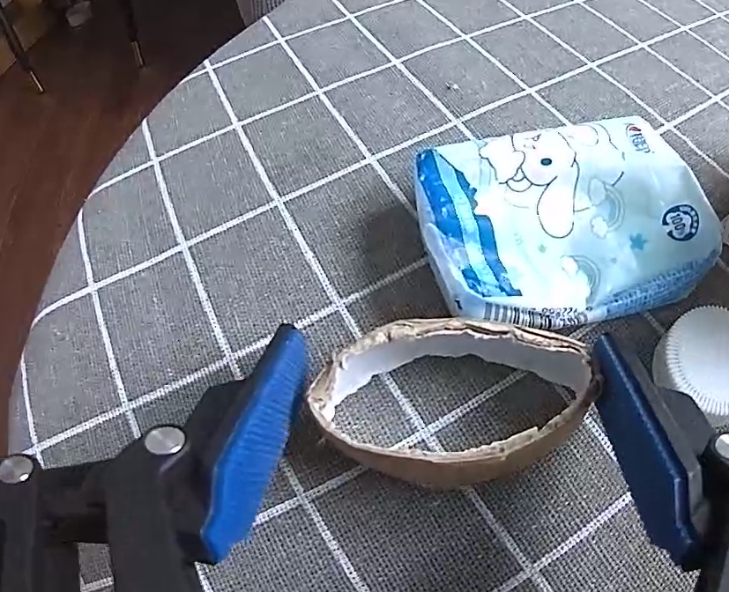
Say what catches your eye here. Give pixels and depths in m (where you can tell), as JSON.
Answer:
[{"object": "white paper cup liner", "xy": [717, 372], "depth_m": 0.112}, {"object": "brown cardboard tape ring", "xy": [452, 411]}, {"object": "light blue wipes pack", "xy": [567, 231], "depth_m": 0.131}, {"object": "grey checked cloth", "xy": [536, 28], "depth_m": 0.196}]

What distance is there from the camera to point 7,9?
46.09 inches

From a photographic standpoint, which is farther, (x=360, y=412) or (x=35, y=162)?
(x=35, y=162)

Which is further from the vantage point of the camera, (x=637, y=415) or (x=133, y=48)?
(x=133, y=48)

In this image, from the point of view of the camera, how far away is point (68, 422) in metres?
0.13

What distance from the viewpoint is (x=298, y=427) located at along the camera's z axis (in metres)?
0.13

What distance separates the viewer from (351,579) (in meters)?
0.11

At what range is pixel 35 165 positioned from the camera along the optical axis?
96.6 cm

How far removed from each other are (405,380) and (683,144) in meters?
0.12

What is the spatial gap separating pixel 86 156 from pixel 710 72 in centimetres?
106.0

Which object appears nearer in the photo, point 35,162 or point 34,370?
point 34,370

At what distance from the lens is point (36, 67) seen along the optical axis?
1166 millimetres

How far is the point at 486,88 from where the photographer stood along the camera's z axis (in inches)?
7.06

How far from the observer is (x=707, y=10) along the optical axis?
19.8cm

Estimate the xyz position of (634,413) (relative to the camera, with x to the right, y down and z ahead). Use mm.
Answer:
(47, 23, 87)

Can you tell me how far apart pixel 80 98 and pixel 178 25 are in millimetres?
304

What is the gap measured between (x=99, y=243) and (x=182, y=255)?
0.03 metres

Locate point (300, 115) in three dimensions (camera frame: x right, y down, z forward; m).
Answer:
(-0.023, -0.062, 0.181)
